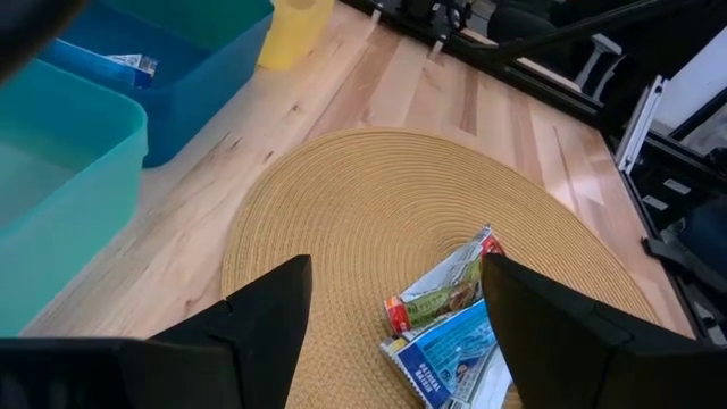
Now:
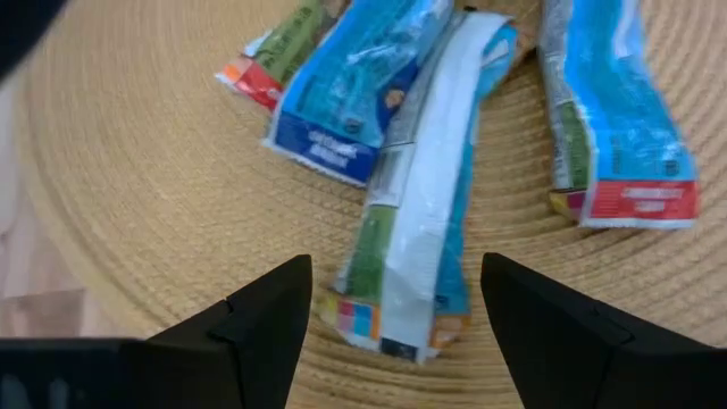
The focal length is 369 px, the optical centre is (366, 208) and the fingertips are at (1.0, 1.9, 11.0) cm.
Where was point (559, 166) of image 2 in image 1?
out of view
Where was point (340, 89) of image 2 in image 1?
[449, 353]
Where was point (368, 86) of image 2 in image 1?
[459, 358]
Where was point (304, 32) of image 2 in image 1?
[435, 306]
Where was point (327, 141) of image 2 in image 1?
[427, 373]
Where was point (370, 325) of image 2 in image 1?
out of view
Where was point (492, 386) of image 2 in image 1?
out of view
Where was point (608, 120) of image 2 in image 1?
out of view
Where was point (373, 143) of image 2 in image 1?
[449, 389]
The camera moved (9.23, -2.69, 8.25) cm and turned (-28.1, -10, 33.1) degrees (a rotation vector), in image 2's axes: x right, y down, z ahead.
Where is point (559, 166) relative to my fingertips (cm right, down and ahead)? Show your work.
In image 1: out of view, so can't triangulate
Depth by eye ≈ 11.7 cm
Right of the camera = (x - centre x) · depth / focal length = (559 - 366) · 11.7 / 369 = 6.1 cm
Down from the camera = (y - centre y) · depth / focal length = (166 - 208) · 11.7 / 369 = -1.3 cm
From the fingertips = (right, down, depth) - fingertips = (6.1, -1.3, 11.7) - (1.0, 1.9, 11.0) = (5.1, -3.2, 0.7) cm
Between the fingers? no
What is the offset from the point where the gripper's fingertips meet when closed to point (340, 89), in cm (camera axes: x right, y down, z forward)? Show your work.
In image 1: (449, 353)
Lens distortion: small
Without the rotation = (449, 353) rotated by (28.1, 10, -33.1) degrees = (531, 88)
Disparity in x = 531 - 340 = 191 px
Pixels from centre = 531 - 366 = 165 px
Depth = (focal length · move right - pixels from centre · move ahead) / disparity = (369 · 9.23 - 165 · 8.25) / 191 = (3405.87 - 1361.25) / 191 = 2044.62 / 191 = 10.7 cm
Right of the camera = (x - centre x) · depth / focal length = (340 - 366) · 10.7 / 369 = -0.8 cm
Down from the camera = (y - centre y) · depth / focal length = (89 - 208) · 10.7 / 369 = -3.5 cm
From the fingertips = (right, down, depth) - fingertips = (-0.8, -3.5, 10.7) - (1.0, 1.9, 11.0) = (-1.8, -5.4, -0.3) cm
Between the fingers? no
